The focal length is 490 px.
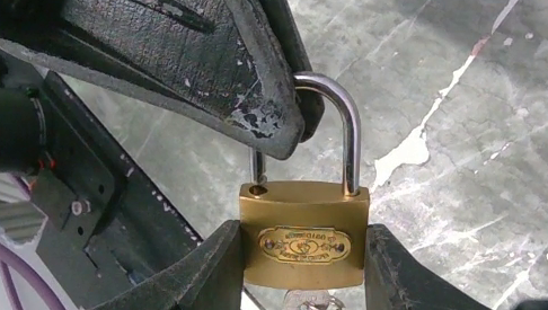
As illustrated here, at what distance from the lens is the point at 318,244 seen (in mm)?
137

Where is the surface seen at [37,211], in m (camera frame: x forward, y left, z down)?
(0.412, 0.188, 0.046)

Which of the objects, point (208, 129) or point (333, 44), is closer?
point (333, 44)

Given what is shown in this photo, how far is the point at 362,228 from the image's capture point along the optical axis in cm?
13.5

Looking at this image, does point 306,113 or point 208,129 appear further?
point 208,129

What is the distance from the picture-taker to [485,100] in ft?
0.70

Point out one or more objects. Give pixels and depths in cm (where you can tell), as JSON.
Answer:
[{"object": "padlock", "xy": [303, 226], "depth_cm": 13.6}, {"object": "small key", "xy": [315, 303]}, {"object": "silver shackle", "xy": [351, 135], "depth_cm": 13.1}]

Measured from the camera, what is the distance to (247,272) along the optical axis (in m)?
0.14

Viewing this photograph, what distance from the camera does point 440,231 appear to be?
22.5 centimetres

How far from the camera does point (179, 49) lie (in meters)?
0.12

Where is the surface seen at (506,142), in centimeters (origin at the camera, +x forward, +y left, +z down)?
(20.7, -10.3, -0.6)

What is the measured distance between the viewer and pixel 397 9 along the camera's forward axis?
234mm

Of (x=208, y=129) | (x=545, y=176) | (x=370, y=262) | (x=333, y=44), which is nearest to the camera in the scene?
(x=370, y=262)

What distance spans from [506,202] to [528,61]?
0.204ft

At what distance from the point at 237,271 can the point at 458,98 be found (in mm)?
144

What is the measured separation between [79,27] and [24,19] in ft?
0.04

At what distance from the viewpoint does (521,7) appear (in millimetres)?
202

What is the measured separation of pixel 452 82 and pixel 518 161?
4.6 centimetres
